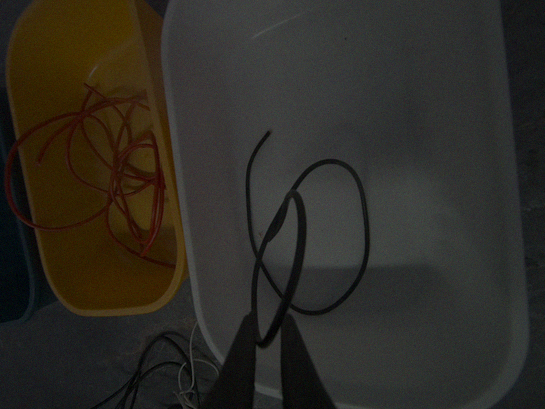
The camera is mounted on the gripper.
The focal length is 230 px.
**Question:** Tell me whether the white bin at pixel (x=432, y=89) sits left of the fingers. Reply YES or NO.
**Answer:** NO

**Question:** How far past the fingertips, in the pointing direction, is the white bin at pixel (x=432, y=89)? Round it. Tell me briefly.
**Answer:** Roughly 0.08 m ahead of the tips.

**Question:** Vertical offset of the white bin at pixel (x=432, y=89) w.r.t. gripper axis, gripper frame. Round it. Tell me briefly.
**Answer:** About 0.08 m up.

